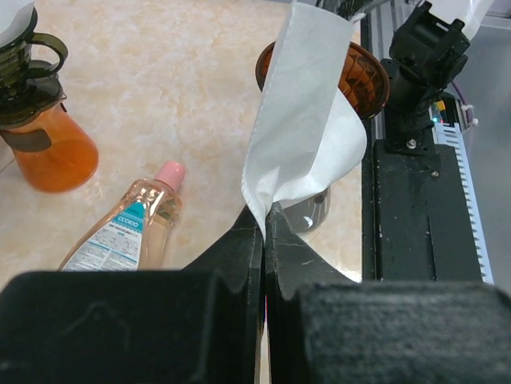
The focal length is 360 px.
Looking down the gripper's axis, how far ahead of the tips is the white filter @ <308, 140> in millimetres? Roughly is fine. 7
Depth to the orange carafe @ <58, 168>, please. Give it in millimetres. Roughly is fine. 414
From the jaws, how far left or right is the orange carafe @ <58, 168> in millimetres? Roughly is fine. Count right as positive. -239
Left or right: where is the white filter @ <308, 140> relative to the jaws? right
